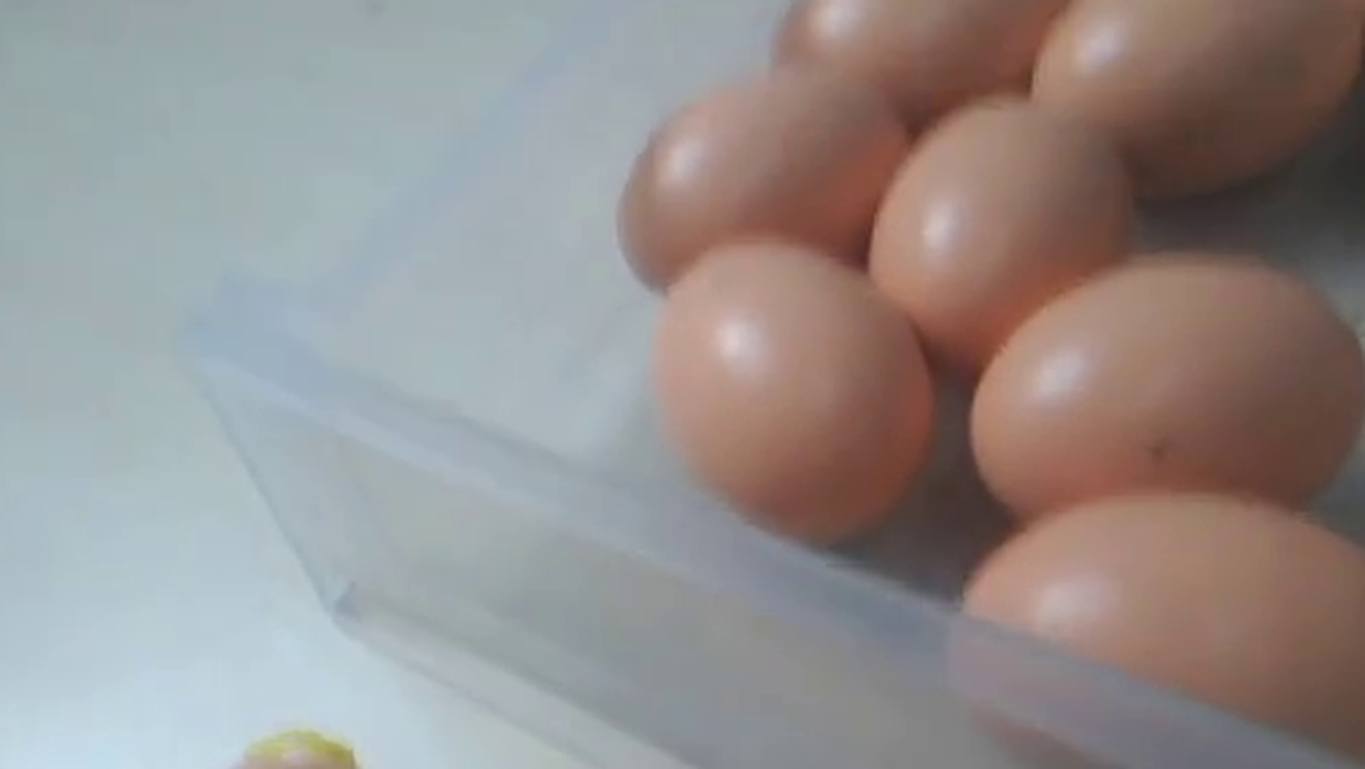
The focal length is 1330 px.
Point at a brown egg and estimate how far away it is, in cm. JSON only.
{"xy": [789, 376], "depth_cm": 21.2}
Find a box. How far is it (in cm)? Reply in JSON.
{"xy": [489, 551], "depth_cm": 21.5}
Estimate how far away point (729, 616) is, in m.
0.175
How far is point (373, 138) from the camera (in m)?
0.366
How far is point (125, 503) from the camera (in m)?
0.309
